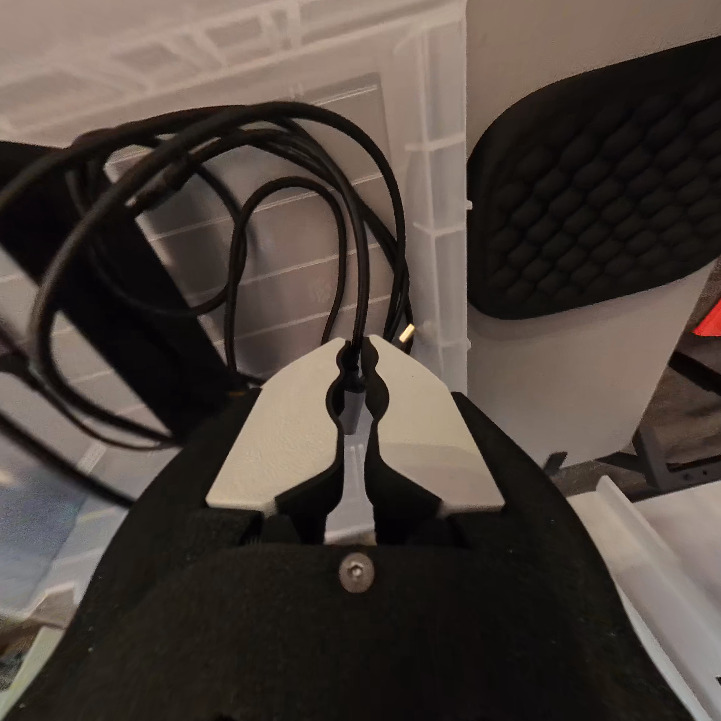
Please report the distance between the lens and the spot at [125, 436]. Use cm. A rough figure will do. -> Somewhere near 24 centimeters.
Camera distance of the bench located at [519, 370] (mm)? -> It's about 260 millimeters away.
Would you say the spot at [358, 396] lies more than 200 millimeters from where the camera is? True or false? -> False
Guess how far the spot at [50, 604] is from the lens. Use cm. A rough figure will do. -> Approximately 18 centimeters.
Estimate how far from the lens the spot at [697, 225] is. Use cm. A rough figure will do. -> It's 18 centimeters away.
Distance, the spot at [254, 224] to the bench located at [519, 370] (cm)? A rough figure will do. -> Roughly 23 centimeters in a straight line.
